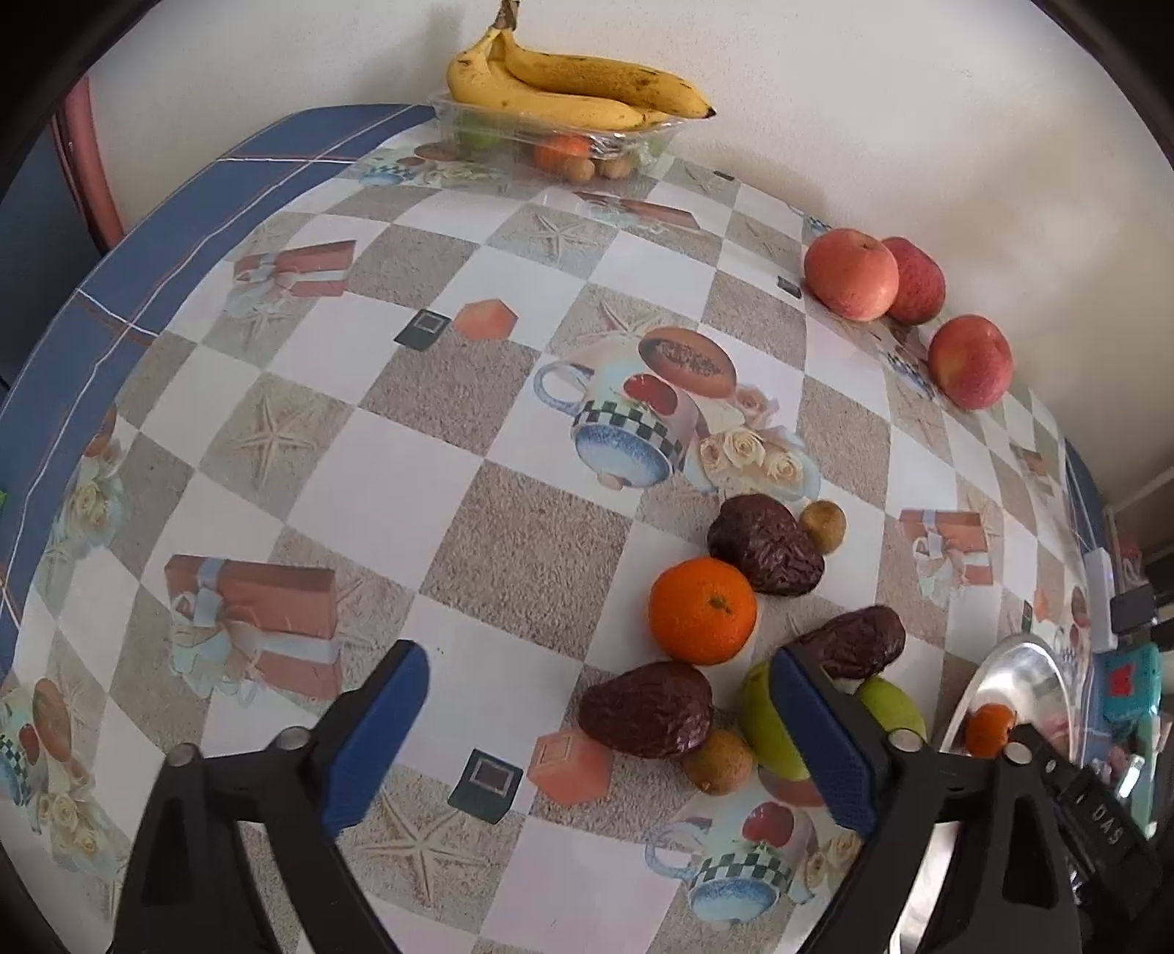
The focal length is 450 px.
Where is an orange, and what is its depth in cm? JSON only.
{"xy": [703, 607], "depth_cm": 14.3}
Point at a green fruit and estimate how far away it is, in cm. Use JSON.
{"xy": [764, 730], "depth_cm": 13.6}
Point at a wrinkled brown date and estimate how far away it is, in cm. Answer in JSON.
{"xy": [756, 534], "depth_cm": 15.7}
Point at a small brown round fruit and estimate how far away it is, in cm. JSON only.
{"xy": [821, 518], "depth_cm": 18.1}
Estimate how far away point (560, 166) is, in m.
0.259
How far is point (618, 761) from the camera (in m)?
0.147
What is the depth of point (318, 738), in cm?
6.1
